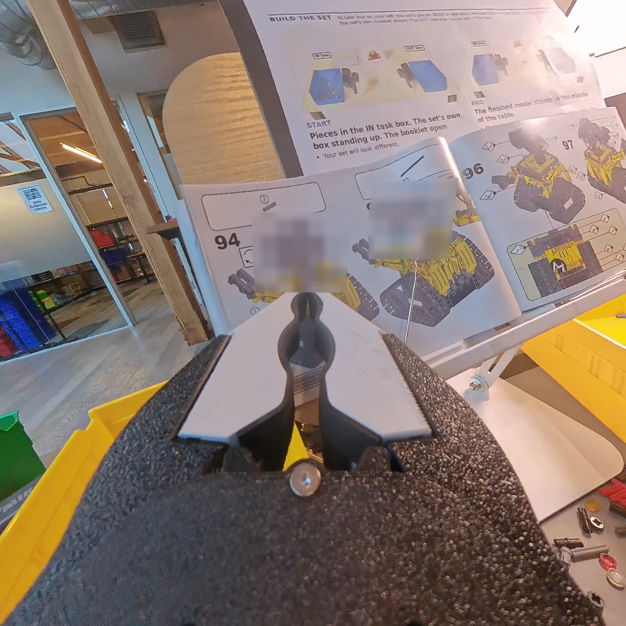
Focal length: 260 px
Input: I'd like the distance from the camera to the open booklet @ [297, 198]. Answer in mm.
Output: 154 mm
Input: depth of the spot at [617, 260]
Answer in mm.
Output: 191 mm
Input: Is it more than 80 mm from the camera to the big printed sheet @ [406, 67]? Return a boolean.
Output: True
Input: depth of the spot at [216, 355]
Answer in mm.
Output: 87 mm
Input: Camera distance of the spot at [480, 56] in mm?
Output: 203 mm
